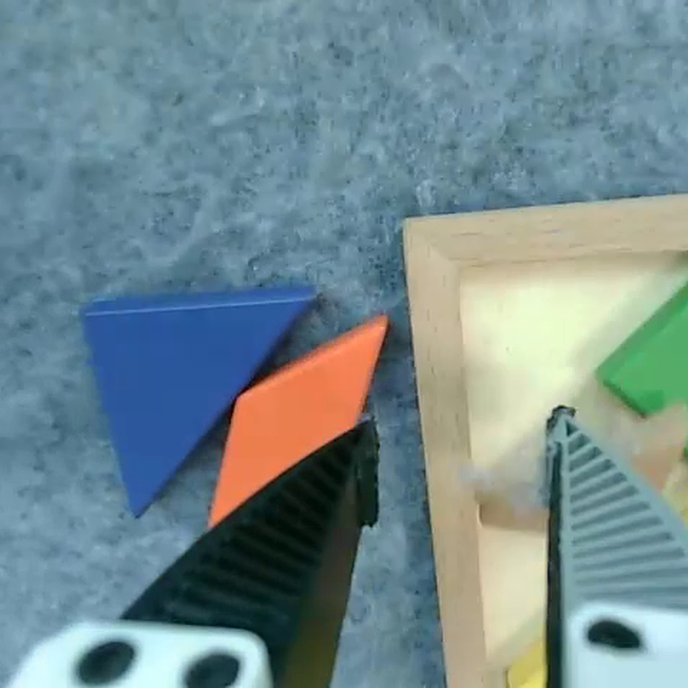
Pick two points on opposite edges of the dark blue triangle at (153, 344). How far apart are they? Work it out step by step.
Physical span ≈ 3.3 cm
Endpoints: (98, 299), (229, 406)
Span in pixels = √((229 − 98)² + (406 − 299)²) = 169 px
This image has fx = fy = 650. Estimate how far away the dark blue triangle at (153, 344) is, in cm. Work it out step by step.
Distance = focal length × physical span ÷ span in pixels = 650 × 3.3 ÷ 169 = 12.7 cm
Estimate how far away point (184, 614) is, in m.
0.082
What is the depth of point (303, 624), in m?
0.084
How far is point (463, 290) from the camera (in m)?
0.129
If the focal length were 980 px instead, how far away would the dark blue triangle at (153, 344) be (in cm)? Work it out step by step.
Distance = focal length × physical span ÷ span in pixels = 980 × 3.3 ÷ 169 = 19.1 cm
